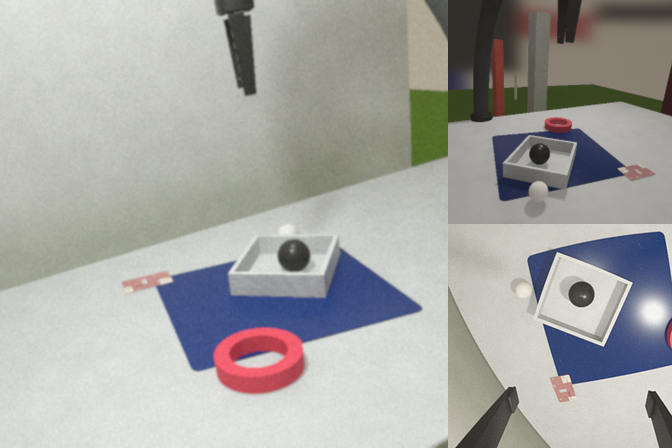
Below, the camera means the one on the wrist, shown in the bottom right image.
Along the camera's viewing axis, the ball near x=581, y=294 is 381mm out.
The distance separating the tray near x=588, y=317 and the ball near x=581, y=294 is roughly 85mm.
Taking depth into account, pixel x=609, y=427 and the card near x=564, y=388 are 206mm apart.
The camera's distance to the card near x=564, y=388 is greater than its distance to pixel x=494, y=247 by 94mm.
